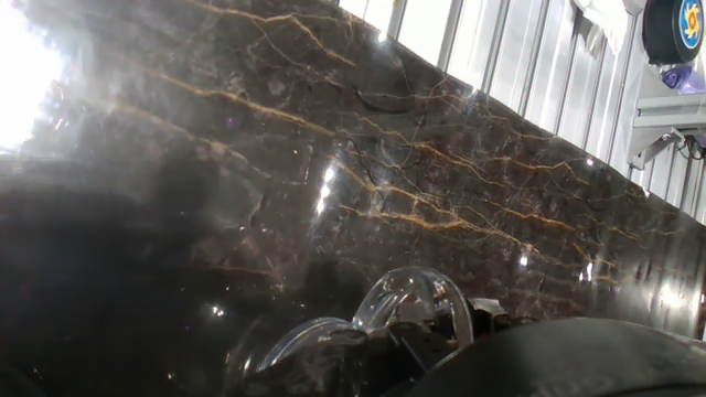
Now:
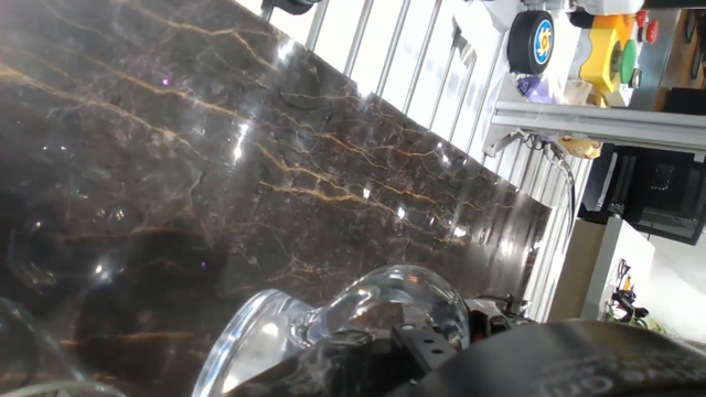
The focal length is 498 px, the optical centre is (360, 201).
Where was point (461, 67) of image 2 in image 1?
[588, 58]
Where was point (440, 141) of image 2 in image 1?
[572, 149]
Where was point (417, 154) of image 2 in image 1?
[543, 167]
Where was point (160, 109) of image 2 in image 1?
[204, 115]
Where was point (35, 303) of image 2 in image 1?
[53, 368]
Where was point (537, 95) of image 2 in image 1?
[691, 87]
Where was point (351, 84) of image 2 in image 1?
[448, 79]
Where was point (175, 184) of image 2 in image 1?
[230, 210]
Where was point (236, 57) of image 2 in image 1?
[298, 49]
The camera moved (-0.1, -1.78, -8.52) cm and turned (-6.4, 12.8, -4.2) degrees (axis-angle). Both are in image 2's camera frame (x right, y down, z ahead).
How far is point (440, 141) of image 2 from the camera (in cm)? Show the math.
Match in image 1: (572, 149)
Lens distortion: small
With the camera's turn undone = (572, 149) rotated by (6.4, -12.8, 4.2) degrees = (457, 108)
Parallax in y = 108 - 141 = -33 px
Pixels from centre = 108 - 201 = -93 px
Depth = (focal length * move down - pixels from centre * move ahead) / parallax = (498 * (-1.78) - (-93) * (-8.52)) / (-33) = (-886.44 - 792.36) / (-33) = -1678.8 / (-33) = 50.9 cm
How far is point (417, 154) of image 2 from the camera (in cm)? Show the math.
Match in image 1: (543, 167)
Lens distortion: small
With the camera's turn undone = (543, 167) rotated by (6.4, -12.8, 4.2) degrees = (430, 123)
Parallax in y = 123 - 154 = -31 px
Pixels from centre = 123 - 201 = -78 px
Depth = (focal length * move down - pixels from centre * move ahead) / parallax = (498 * (-1.78) - (-78) * (-8.52)) / (-31) = (-886.44 - 664.56) / (-31) = -1551 / (-31) = 50.0 cm
